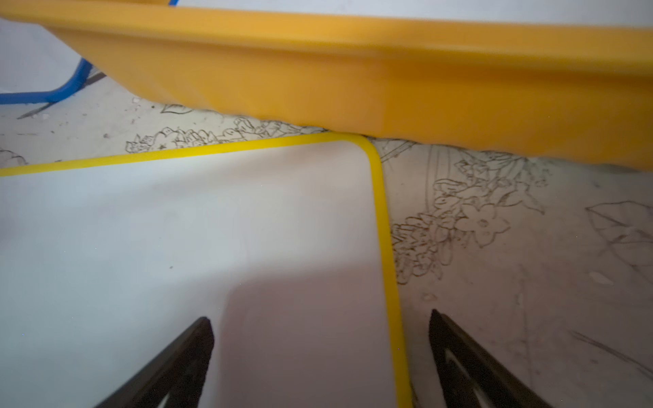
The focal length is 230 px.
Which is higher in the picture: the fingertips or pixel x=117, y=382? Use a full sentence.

In the picture, the fingertips appear higher than pixel x=117, y=382.

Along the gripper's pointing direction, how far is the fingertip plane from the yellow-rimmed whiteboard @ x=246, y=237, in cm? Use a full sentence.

Moving straight along its axis, the tool tip reaches the level of the yellow-rimmed whiteboard @ x=246, y=237 after 4 centimetres.

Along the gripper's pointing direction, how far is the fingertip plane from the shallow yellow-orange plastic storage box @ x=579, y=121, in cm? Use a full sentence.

Moving straight along its axis, the tool tip reaches the level of the shallow yellow-orange plastic storage box @ x=579, y=121 after 2 centimetres.

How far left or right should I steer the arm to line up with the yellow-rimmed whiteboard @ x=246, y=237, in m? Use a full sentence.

Measured sideways from the fingers, the position of the yellow-rimmed whiteboard @ x=246, y=237 is 0.04 metres left.

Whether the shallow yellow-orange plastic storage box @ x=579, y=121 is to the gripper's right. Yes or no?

yes

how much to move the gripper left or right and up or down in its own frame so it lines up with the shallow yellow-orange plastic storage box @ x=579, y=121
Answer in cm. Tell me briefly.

Move the gripper 9 centimetres right and 7 centimetres up.

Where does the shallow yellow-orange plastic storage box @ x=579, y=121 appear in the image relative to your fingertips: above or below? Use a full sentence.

In the image, the shallow yellow-orange plastic storage box @ x=579, y=121 is above the fingertips.

